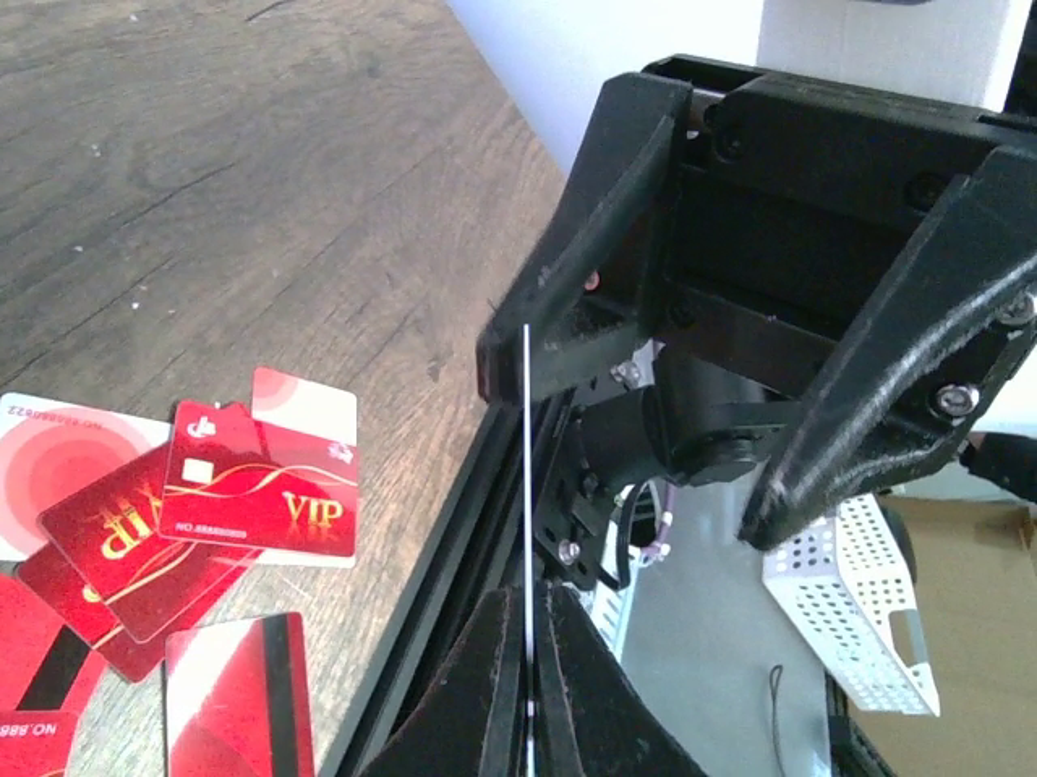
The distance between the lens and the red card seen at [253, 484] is 26.2cm.
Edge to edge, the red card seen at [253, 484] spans 5.2cm.
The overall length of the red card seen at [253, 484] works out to 8.3cm.
